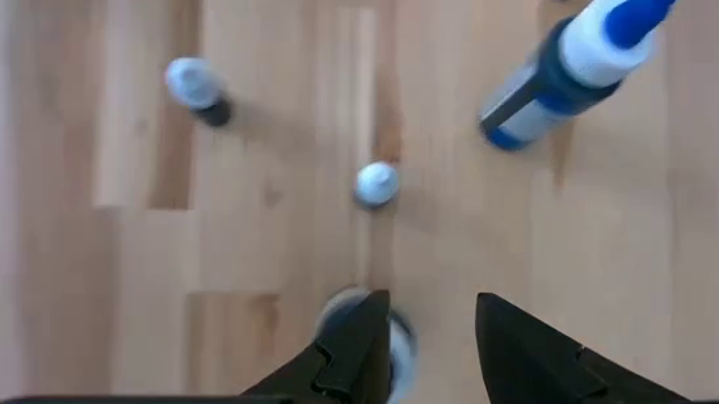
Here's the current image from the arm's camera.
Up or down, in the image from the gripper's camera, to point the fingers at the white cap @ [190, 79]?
Up
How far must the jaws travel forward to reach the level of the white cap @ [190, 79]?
~8.7 centimeters
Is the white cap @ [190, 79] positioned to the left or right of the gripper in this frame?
Left
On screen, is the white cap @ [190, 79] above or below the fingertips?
Above
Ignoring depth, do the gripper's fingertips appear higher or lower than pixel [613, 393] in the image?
Higher
